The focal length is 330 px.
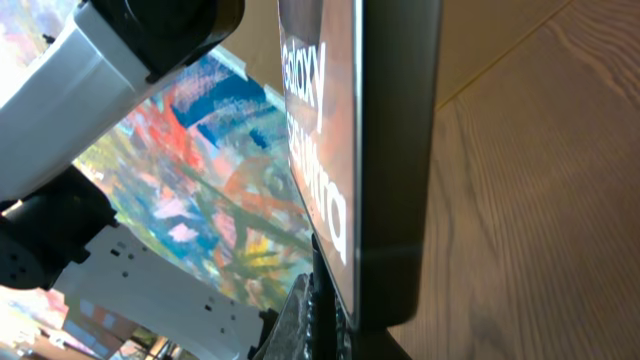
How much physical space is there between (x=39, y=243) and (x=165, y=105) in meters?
0.73

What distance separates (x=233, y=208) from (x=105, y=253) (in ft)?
2.80

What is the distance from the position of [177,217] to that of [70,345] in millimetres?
2528

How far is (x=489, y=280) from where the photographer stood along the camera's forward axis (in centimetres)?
35.8

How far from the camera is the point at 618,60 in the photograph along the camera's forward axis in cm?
38.9

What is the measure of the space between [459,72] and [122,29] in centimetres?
65.1

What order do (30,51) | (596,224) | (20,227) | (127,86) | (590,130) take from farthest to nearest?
(30,51) > (590,130) > (596,224) > (20,227) > (127,86)

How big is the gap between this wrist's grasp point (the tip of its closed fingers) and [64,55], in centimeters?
20.3

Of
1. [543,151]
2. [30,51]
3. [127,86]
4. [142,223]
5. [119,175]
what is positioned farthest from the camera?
[142,223]

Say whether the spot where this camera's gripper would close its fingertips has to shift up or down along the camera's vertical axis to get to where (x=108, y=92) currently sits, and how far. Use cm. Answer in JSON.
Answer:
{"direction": "up", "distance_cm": 8.8}

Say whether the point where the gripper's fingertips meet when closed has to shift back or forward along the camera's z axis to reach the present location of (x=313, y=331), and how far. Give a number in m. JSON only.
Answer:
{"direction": "back", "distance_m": 0.023}

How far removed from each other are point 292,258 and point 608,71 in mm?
1077

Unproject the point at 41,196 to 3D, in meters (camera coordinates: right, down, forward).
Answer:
(-0.248, 0.016, 0.289)

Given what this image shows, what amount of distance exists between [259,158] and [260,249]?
0.46 metres

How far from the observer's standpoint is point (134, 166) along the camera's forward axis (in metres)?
1.12

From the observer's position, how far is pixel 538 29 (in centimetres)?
57.6

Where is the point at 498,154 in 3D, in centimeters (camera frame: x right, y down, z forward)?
(26.4, -3.4, 46.8)

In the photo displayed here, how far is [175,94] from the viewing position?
2.923 feet

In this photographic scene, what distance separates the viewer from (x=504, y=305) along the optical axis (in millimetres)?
325

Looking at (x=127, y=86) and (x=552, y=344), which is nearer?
(x=127, y=86)

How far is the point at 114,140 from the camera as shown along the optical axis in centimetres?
106.6

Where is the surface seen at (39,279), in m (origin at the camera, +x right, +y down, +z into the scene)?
(-0.231, 0.084, 0.267)

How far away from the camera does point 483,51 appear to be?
0.63m

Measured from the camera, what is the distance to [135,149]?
107.1 cm

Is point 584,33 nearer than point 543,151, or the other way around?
point 543,151

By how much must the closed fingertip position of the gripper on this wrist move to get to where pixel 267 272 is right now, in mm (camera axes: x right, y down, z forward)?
(-209, 364, 1275)

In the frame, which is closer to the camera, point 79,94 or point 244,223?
point 79,94
